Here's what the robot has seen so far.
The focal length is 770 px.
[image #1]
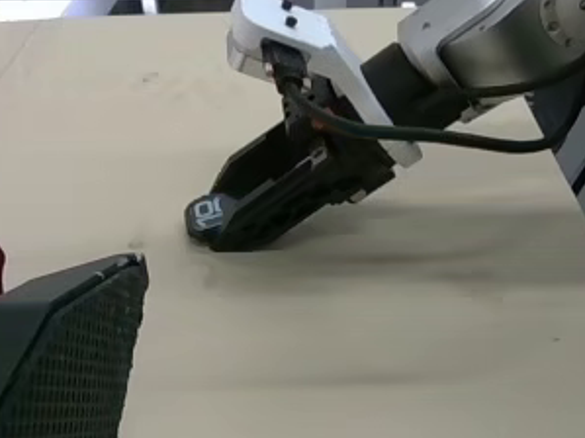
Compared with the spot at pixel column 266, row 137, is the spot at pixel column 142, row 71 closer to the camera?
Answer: no
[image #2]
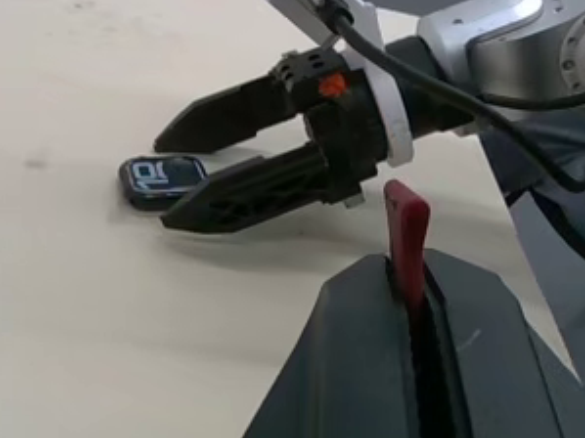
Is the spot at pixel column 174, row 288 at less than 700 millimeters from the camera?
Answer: yes
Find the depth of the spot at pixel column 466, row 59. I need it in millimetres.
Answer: 350 millimeters
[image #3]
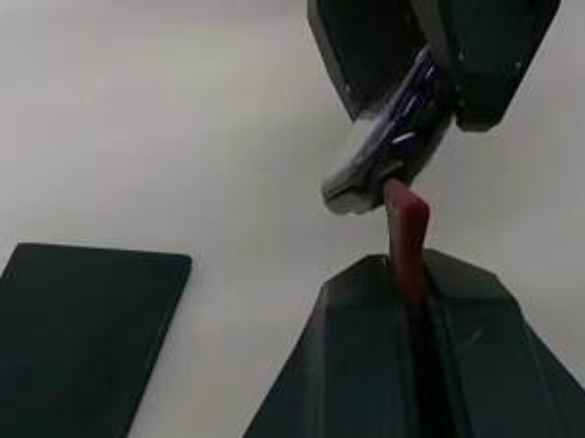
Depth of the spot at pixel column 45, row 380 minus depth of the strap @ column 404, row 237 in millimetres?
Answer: 115 millimeters
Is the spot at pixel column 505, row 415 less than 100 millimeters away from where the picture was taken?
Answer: yes
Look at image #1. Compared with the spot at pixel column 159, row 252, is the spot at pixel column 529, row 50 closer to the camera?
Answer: yes
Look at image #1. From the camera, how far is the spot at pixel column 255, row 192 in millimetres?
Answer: 379 millimeters
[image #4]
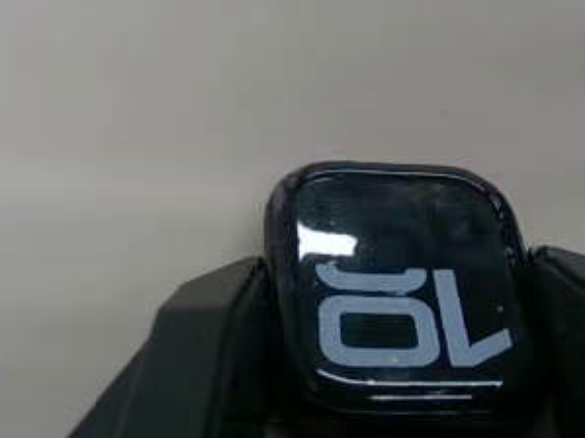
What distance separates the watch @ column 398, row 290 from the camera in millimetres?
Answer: 92 millimeters
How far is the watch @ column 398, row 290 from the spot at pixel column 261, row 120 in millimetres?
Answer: 42 millimeters
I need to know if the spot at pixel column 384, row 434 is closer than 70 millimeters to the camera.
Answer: no
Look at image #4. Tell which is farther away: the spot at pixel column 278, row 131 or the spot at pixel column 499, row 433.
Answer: the spot at pixel column 278, row 131
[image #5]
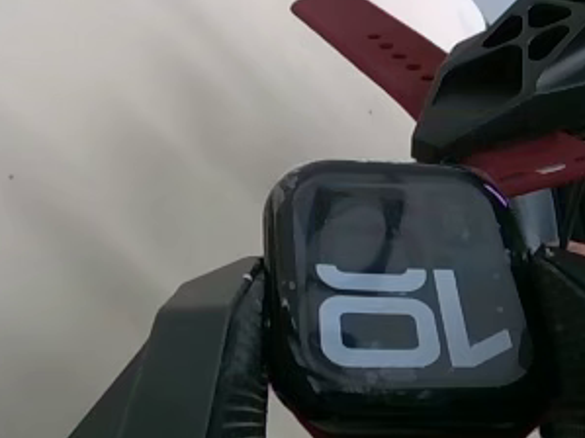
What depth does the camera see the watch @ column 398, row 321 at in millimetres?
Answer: 90 millimeters
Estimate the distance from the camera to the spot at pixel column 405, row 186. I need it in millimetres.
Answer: 107 millimeters
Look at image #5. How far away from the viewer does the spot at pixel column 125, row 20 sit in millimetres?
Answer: 219 millimeters
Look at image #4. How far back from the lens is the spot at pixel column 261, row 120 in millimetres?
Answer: 122 millimeters
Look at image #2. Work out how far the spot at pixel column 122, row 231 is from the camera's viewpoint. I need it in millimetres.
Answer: 337 millimeters
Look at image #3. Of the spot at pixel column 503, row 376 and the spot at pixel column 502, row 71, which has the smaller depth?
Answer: the spot at pixel column 503, row 376
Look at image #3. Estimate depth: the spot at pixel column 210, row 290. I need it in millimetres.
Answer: 197 millimeters
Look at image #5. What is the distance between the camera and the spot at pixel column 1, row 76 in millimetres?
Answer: 172 millimeters
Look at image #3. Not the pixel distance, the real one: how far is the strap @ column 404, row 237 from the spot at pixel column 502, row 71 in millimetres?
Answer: 30 millimeters
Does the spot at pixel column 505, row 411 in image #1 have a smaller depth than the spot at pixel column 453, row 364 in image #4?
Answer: no
